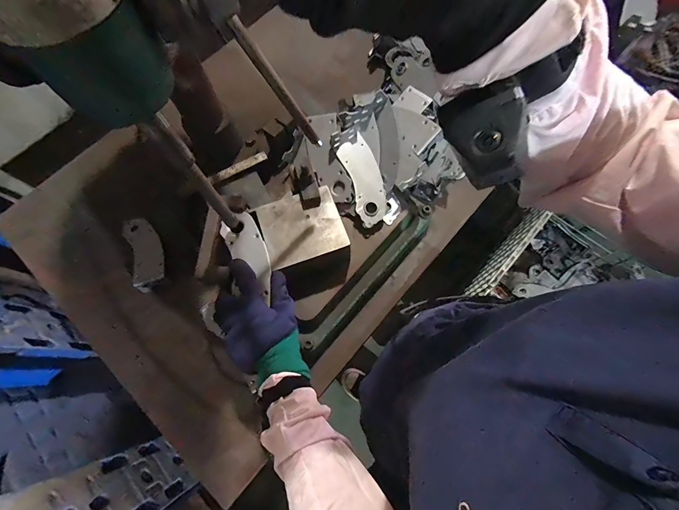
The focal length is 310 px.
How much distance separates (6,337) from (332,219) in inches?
27.54

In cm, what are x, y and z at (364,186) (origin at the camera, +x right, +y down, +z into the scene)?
(4.6, -12.6, 57.5)

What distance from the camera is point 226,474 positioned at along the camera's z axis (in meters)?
0.522

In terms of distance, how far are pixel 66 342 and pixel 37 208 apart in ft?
1.060

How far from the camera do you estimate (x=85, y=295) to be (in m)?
0.614

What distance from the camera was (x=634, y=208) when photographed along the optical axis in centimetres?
22.3

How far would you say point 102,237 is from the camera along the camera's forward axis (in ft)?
2.143

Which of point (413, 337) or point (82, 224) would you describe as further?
point (82, 224)

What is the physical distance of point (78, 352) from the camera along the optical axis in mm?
770

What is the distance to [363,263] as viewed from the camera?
1.887ft

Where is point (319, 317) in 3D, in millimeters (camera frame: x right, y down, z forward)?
(-35, 109, 546)

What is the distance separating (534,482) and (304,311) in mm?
404

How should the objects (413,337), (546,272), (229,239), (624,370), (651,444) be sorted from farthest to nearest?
(546,272)
(229,239)
(413,337)
(624,370)
(651,444)

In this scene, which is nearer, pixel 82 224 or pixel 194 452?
pixel 194 452

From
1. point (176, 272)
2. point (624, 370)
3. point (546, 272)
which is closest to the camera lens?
point (624, 370)

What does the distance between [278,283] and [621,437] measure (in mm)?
394

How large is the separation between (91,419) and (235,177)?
2.515 feet

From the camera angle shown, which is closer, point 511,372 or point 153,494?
point 511,372

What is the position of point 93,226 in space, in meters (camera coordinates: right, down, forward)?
(-0.514, -0.059, 0.657)

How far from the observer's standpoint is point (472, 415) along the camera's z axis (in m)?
0.216

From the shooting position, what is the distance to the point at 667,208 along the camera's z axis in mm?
204

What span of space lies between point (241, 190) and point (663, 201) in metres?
0.558

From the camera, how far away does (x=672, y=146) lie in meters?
0.206
